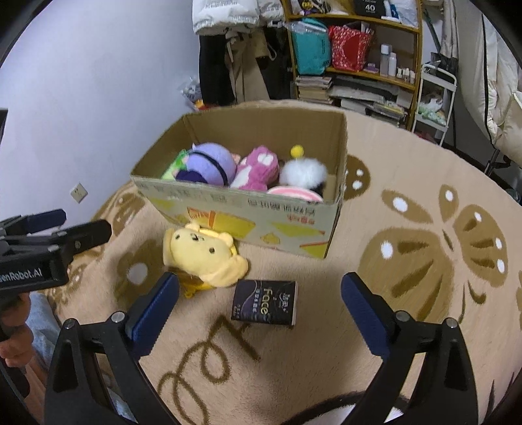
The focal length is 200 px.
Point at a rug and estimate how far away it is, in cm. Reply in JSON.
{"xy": [430, 233], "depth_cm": 20.9}
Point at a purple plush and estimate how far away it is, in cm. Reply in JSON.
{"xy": [211, 164], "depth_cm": 25.1}
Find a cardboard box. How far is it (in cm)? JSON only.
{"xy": [290, 225], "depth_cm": 18.3}
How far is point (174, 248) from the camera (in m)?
0.222
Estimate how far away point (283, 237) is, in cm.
20.9
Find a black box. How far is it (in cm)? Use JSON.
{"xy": [260, 301], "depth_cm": 19.0}
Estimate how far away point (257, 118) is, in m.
0.255
